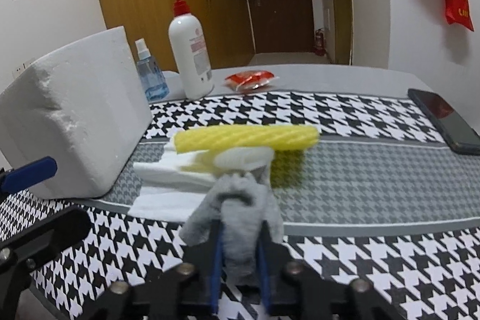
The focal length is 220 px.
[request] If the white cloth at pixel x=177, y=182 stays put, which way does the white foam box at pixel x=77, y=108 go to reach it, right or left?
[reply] Right.
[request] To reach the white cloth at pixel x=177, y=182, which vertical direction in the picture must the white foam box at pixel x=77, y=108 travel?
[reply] Down.
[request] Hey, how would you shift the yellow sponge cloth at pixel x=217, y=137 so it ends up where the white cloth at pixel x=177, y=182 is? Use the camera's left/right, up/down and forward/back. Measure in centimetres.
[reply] 4.1cm to the left, 3.7cm down and 3.6cm forward.
